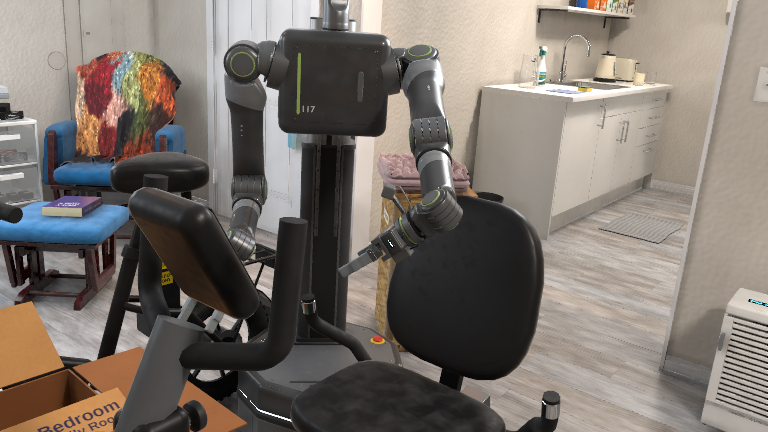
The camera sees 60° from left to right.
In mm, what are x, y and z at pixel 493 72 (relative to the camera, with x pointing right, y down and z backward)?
(728, -954, -4403)

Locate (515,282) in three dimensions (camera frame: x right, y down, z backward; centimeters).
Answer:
(28.0, 14.2, -141.0)

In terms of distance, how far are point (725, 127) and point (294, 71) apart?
5.217 ft

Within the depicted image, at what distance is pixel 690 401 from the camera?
245.2 cm

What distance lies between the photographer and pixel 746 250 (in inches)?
94.15

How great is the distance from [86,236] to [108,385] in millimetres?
1460

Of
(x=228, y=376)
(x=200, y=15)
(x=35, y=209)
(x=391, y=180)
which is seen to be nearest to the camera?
(x=228, y=376)

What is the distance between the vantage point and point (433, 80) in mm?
1653

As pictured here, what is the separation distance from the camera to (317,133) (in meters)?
1.767

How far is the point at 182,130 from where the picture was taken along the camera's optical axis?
3.895 metres

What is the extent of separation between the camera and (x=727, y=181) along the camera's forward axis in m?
2.388

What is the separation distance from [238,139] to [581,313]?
2.038 metres

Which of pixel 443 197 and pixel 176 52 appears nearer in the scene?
pixel 443 197

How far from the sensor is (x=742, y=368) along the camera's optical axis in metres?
2.183

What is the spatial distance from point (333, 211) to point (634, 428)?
1273mm

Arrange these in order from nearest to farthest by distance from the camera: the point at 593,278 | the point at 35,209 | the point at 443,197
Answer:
the point at 443,197, the point at 35,209, the point at 593,278

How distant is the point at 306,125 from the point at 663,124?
478.6 centimetres

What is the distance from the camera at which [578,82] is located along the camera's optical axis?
5186mm

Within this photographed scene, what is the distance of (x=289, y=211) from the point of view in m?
3.864

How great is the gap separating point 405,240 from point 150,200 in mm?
546

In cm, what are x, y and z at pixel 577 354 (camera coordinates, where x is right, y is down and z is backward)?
(80.5, 57.6, -275.5)

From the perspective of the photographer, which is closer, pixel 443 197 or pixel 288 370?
pixel 443 197

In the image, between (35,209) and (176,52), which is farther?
(176,52)
